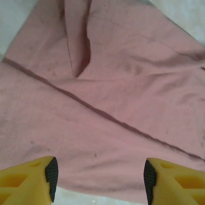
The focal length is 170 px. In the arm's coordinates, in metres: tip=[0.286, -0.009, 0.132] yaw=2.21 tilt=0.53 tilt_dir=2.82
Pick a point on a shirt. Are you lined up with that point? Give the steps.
Shirt: pixel (106, 85)
Spot straight below the gripper: (58, 119)
Offset right in the image ≈ 0.061 m
Offset up in the image ≈ 0.037 m
Image right, in the arm's axes = (cos(yaw), sin(yaw)) = (cos(2.21), sin(2.21)) = (-0.597, 0.803)
Image up, in the arm's axes = (-sin(yaw), cos(yaw)) = (-0.803, -0.597)
Move = offset right × image right + offset up × image up = 0.061 × (-0.597, 0.803) + 0.037 × (-0.803, -0.597) = (-0.066, 0.027) m
Target = tip + move = (0.286, -0.009) + (-0.066, 0.027) = (0.220, 0.018) m
Distance to move = √((-0.066)² + 0.027²) = 0.071 m
Lined up (within 0.02 m)? 0.071 ≥ 0.02, so no
